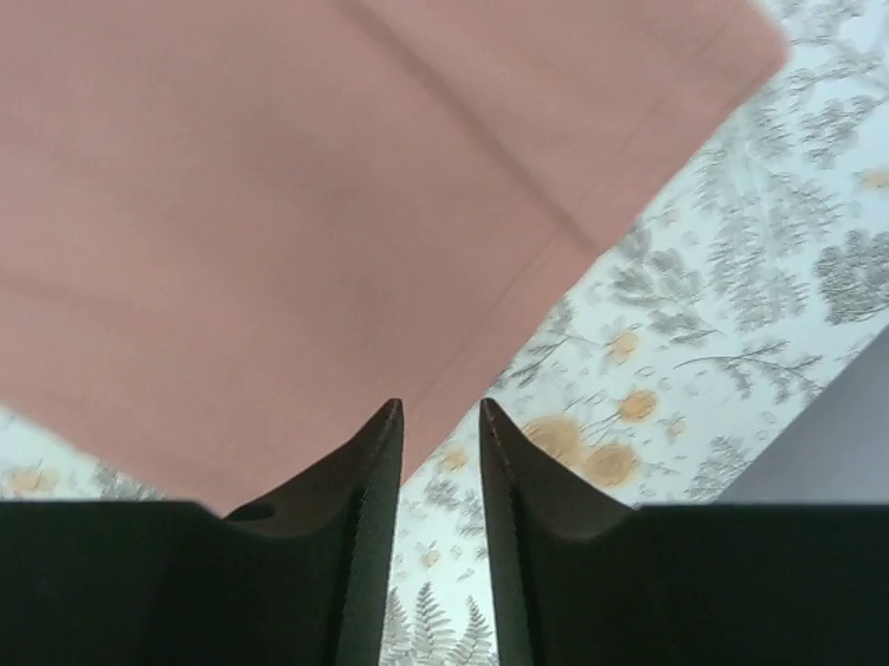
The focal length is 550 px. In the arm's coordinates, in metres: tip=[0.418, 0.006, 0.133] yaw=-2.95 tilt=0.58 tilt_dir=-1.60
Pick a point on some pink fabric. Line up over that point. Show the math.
Pink fabric: at (292, 214)
Spot straight below the gripper: (407, 303)
Gap right in the picture ≈ -0.051 m
Gap up in the picture ≈ 0.043 m
Picture right, in the arm's axes = (cos(yaw), sin(yaw)) = (cos(-2.95), sin(-2.95)) = (-0.982, -0.190)
Picture up, in the arm's axes = (-sin(yaw), cos(yaw)) = (0.190, -0.982)
Move = gap right * picture right + gap up * picture up = -0.051 * (-0.982, -0.190) + 0.043 * (0.190, -0.982) = (0.058, -0.033) m
Target = tip + move = (0.418, 0.006) + (0.058, -0.033) = (0.476, -0.027) m
Distance to move = sqrt(0.058^2 + (-0.033)^2) = 0.067 m
Lined up to begin with (within 0.02 m)? 0.067 >= 0.02, so no
